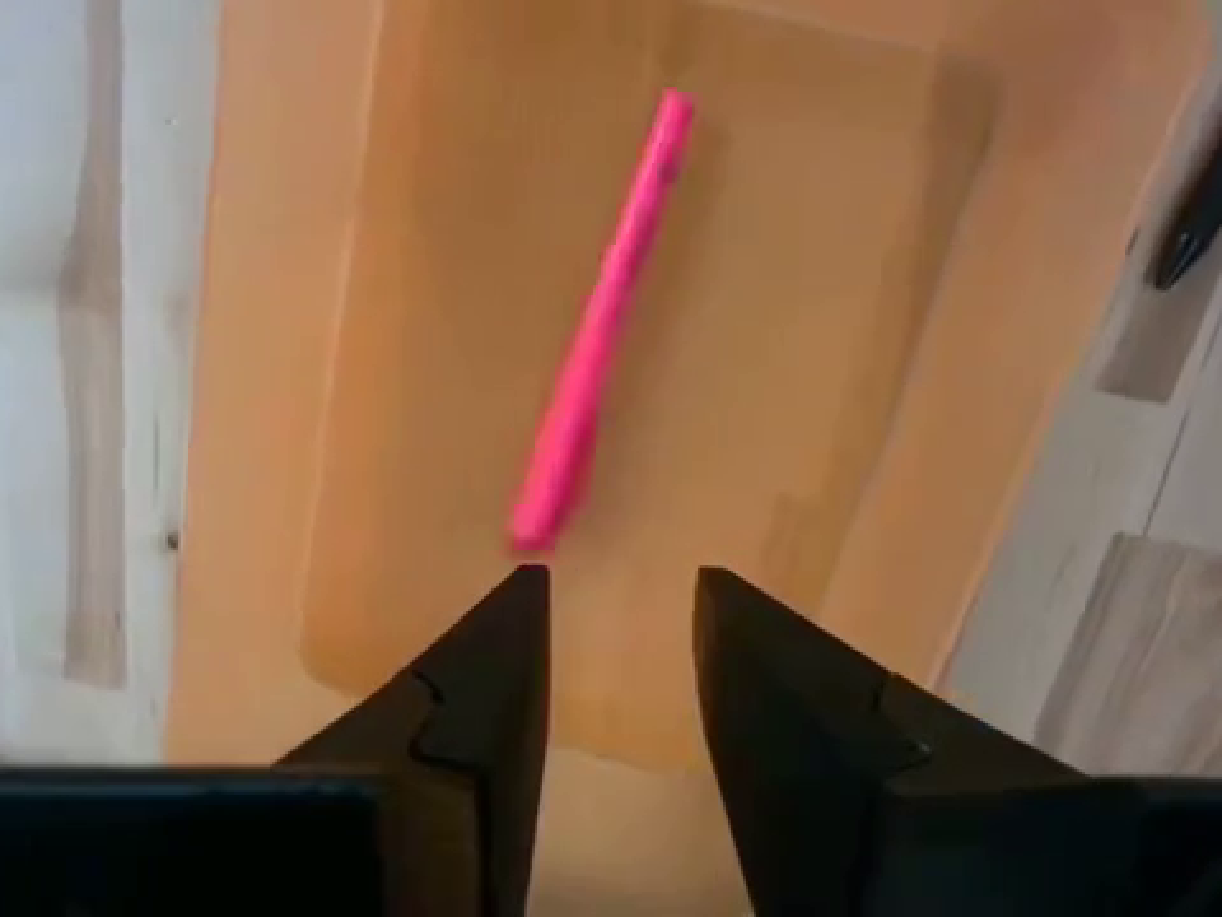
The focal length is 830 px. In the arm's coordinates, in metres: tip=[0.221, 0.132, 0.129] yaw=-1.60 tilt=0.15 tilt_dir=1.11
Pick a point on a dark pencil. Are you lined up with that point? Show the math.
Dark pencil: at (1207, 199)
Spot straight below the gripper: (662, 394)
Offset right in the image ≈ 0.138 m
Offset up in the image ≈ 0.055 m
Image right, in the arm's axes = (cos(yaw), sin(yaw)) = (cos(-1.60), sin(-1.60)) = (-0.029, -1.000)
Image up, in the arm's axes = (-sin(yaw), cos(yaw)) = (1.000, -0.029)
Move = offset right · image right + offset up · image up = 0.138 · (-0.029, -1.000) + 0.055 · (1.000, -0.029) = (0.051, -0.140) m
New position = tip + move = (0.221, 0.132) + (0.051, -0.140) = (0.272, -0.008) m
Length of the move = √(0.051² + (-0.140)²) = 0.149 m
Lined up (within 0.02 m)? 0.149 ≥ 0.02, so no
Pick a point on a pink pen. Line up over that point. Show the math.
Pink pen: at (563, 444)
Spot straight below the gripper: (662, 394)
Offset right in the image ≈ -0.030 m
Offset up in the image ≈ -0.016 m
Image right, in the arm's axes = (cos(yaw), sin(yaw)) = (cos(-1.60), sin(-1.60)) = (-0.029, -1.000)
Image up, in the arm's axes = (-sin(yaw), cos(yaw)) = (1.000, -0.029)
Move = offset right · image right + offset up · image up = -0.030 · (-0.029, -1.000) + (-0.016) · (1.000, -0.029) = (-0.015, 0.030) m
New position = tip + move = (0.221, 0.132) + (-0.015, 0.030) = (0.206, 0.162) m
Length of the move = √((-0.015)² + 0.030²) = 0.034 m
Lined up already (within 0.02 m)? 0.034 ≥ 0.02, so no
